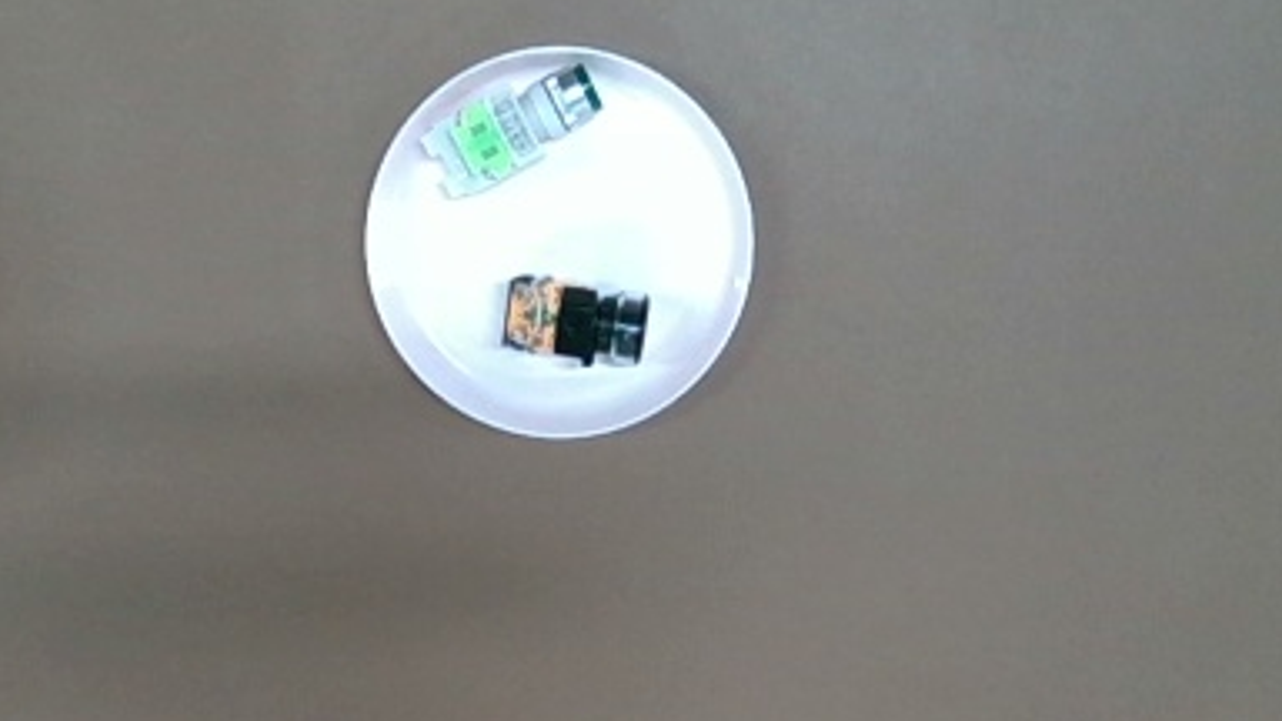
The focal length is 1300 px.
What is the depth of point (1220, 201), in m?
0.61
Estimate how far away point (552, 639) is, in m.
0.68
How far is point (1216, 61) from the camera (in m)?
0.60
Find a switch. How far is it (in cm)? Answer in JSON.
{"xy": [579, 325], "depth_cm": 61.5}
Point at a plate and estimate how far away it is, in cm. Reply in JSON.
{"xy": [672, 185], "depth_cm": 62.2}
